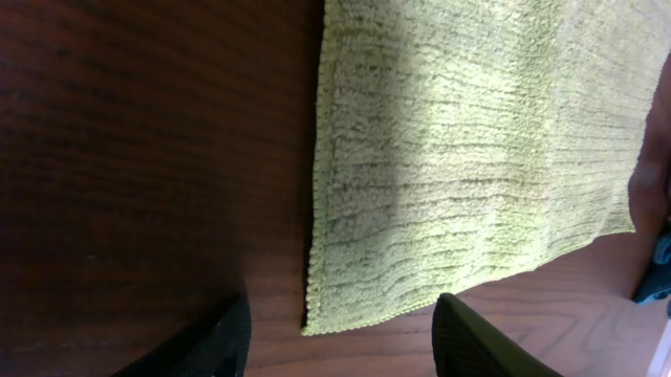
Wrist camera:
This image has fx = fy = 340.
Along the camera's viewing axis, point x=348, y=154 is 0.10 m out.
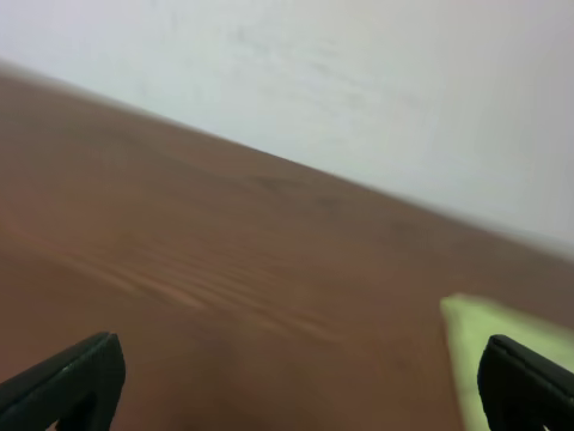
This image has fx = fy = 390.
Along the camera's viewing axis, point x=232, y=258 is 0.38 m out.
